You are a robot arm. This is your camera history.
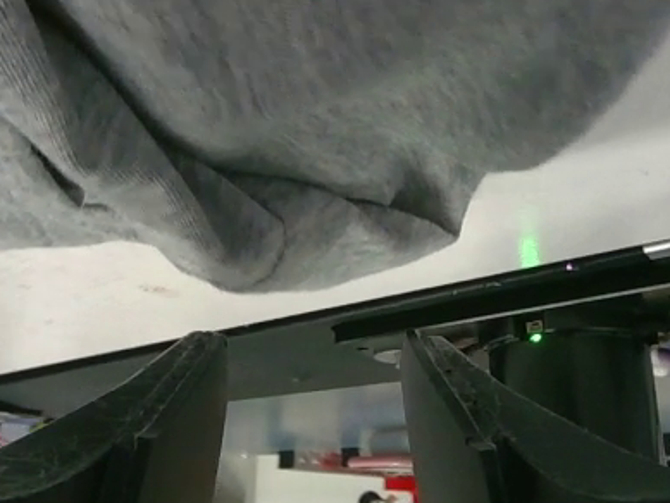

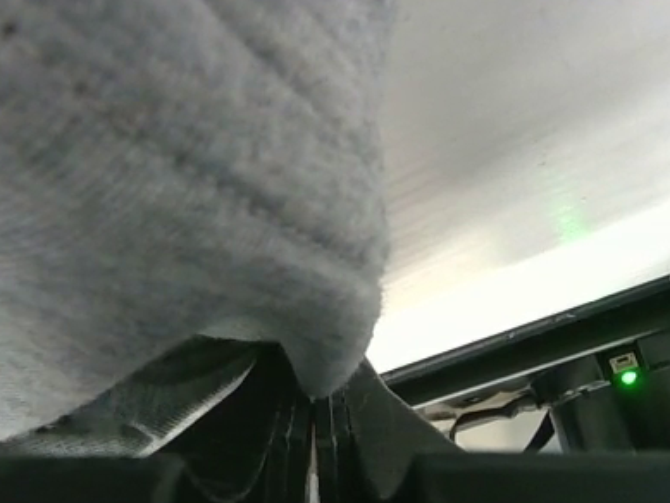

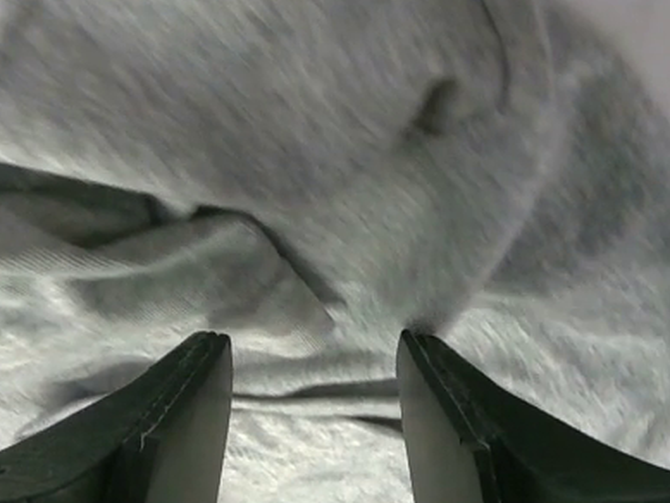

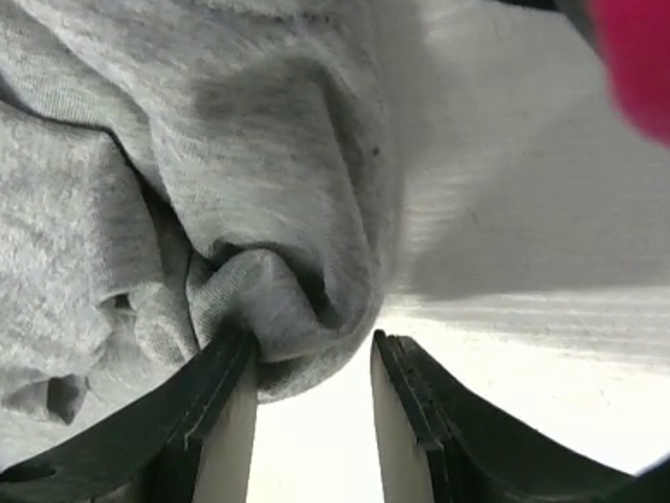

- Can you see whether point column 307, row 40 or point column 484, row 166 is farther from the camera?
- Point column 484, row 166
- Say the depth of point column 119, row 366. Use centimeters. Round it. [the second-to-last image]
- 21cm
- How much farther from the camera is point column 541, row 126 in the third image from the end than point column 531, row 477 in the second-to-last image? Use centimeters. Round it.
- 2cm
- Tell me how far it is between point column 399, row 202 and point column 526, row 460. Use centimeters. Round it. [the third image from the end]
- 7cm
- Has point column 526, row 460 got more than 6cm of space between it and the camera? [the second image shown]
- No
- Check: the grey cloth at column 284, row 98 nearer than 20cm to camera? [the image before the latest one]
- Yes
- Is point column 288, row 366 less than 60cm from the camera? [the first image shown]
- Yes
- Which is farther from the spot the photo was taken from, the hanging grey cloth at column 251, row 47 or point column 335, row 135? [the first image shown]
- Point column 335, row 135
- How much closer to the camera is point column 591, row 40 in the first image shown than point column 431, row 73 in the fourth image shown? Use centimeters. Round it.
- 2cm
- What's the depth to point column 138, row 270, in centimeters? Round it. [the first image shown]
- 24cm
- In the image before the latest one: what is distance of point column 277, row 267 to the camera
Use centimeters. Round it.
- 15cm
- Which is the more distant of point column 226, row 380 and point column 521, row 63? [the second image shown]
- Point column 226, row 380
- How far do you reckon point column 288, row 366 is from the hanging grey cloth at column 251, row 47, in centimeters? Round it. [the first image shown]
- 32cm
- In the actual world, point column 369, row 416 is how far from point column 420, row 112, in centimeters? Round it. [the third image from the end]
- 4cm
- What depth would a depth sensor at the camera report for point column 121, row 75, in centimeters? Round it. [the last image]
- 10cm
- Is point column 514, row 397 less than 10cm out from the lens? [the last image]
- No
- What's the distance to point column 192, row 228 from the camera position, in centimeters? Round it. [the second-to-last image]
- 14cm
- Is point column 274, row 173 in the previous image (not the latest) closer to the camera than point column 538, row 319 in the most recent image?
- Yes
